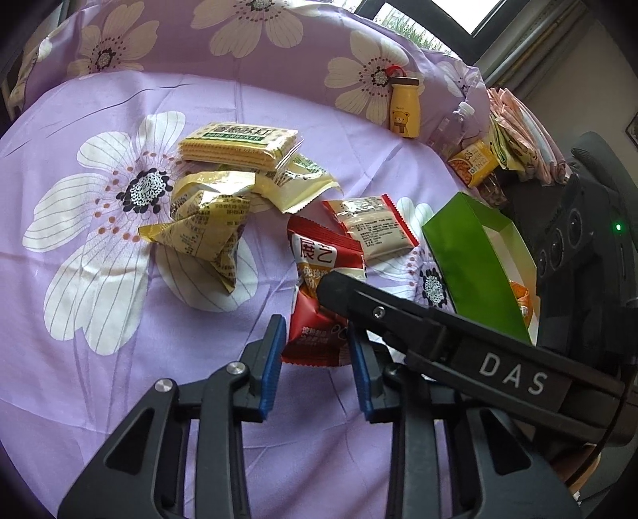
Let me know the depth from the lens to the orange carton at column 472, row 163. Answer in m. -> Around 0.487 metres
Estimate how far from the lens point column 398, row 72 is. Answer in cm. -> Around 38.7 centimetres
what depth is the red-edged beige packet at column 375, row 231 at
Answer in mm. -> Around 227 millimetres
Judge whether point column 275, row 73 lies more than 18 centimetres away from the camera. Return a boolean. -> True
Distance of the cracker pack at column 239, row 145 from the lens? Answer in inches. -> Around 6.7 inches
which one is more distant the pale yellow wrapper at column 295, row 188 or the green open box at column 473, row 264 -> The green open box
